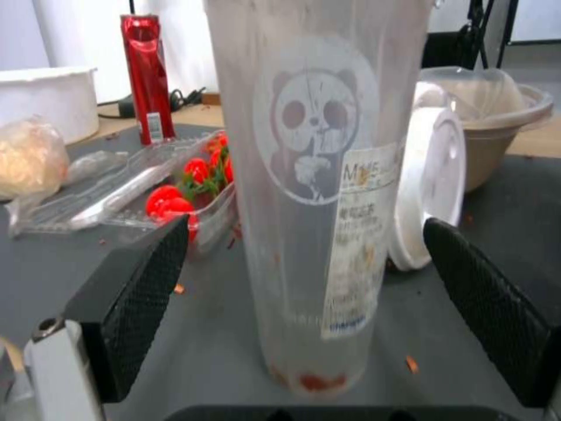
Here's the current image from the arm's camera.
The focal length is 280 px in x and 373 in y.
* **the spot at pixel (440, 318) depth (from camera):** 6.8 inches
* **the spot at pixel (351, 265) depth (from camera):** 4.2 inches
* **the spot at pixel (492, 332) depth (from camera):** 3.3 inches
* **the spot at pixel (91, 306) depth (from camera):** 2.8 inches
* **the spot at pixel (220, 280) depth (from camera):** 7.6 inches
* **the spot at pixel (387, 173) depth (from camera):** 3.8 inches
